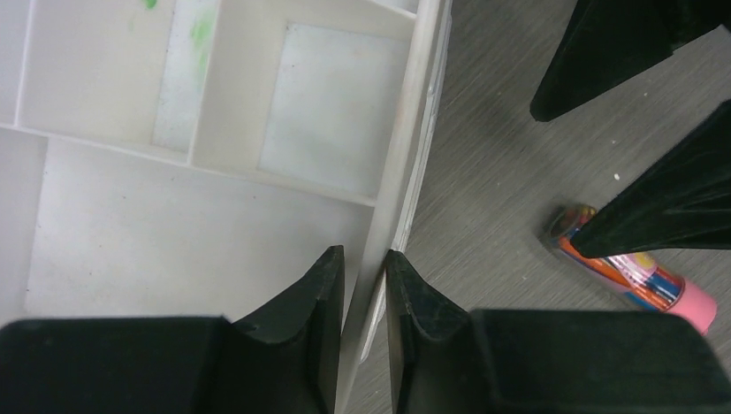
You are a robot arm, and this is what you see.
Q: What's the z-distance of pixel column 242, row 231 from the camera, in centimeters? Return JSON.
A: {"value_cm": 15.7}
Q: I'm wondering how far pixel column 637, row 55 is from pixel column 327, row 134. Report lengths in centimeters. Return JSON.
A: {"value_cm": 14.3}
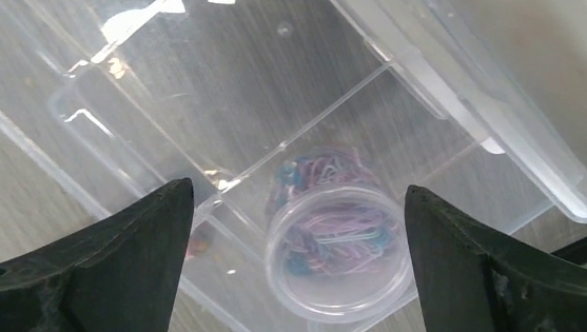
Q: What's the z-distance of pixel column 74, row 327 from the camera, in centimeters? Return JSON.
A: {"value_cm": 7.7}
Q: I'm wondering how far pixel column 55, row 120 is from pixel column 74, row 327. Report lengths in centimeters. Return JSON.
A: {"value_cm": 23.2}
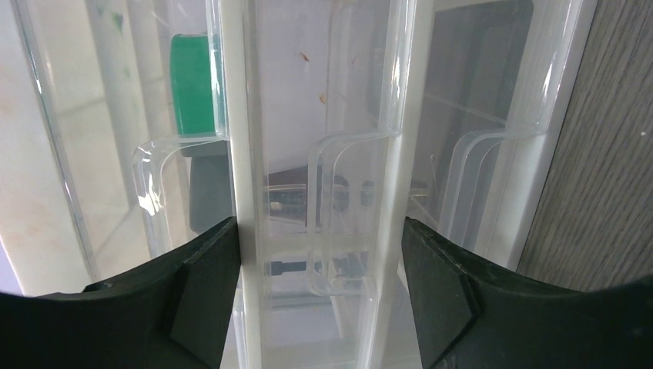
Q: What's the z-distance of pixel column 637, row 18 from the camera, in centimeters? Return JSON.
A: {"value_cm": 11.4}
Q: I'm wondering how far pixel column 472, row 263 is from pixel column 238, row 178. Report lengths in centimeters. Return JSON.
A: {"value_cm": 8.3}
